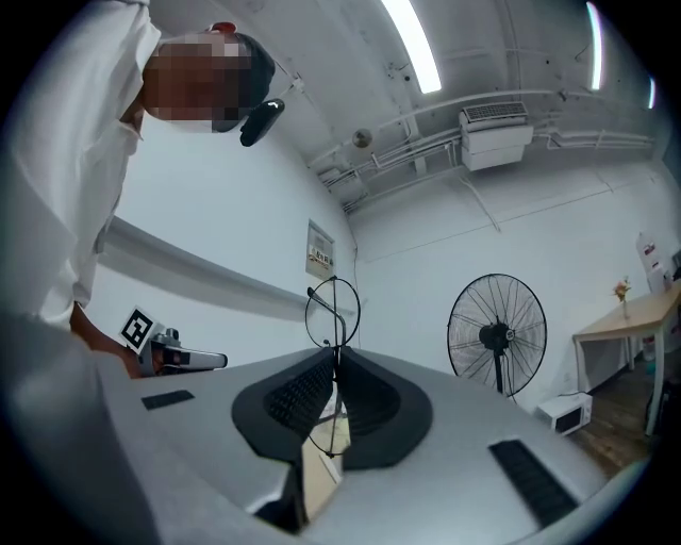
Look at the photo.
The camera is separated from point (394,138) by 170 cm.
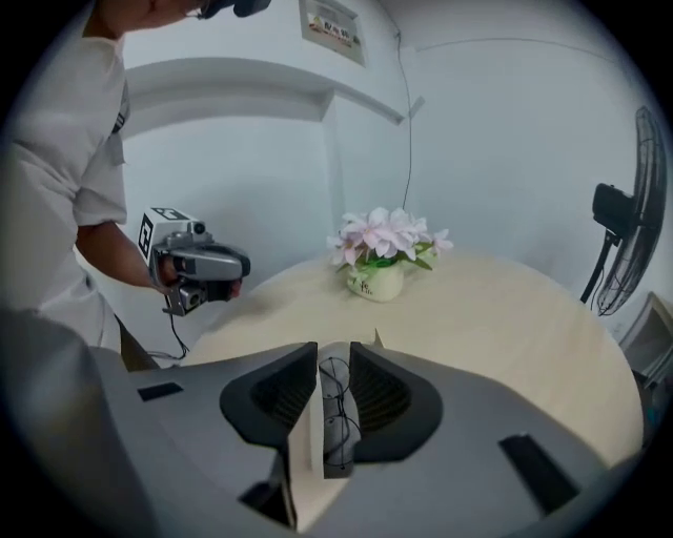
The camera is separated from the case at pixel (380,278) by 30 cm.
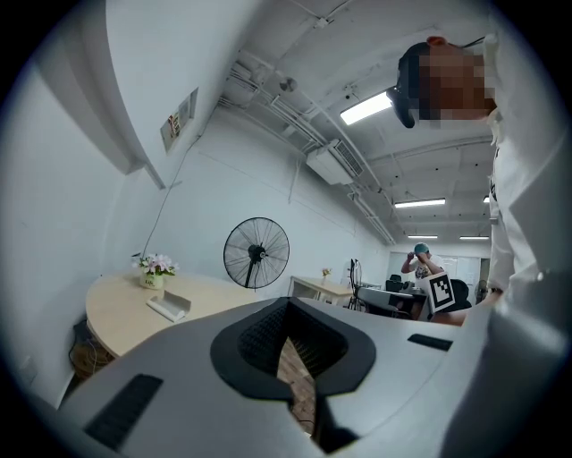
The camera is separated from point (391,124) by 169 cm.
